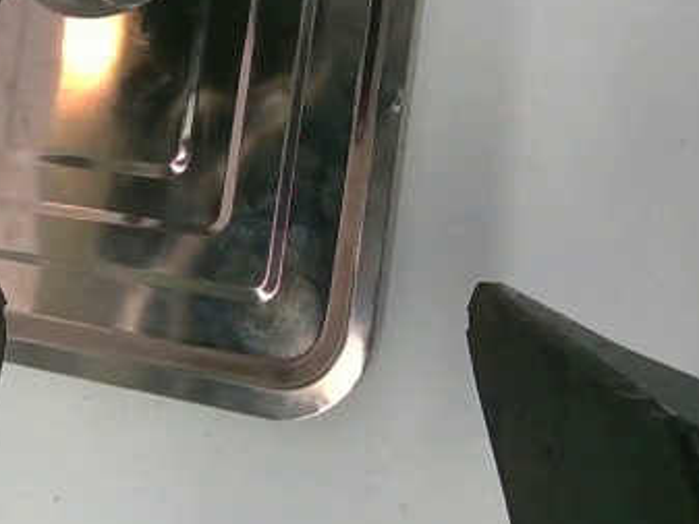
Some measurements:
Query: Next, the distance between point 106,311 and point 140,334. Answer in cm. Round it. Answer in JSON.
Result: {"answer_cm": 2}
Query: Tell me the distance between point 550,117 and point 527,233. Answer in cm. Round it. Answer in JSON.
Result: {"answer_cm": 4}
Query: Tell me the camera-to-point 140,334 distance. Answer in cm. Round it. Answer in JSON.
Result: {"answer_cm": 32}
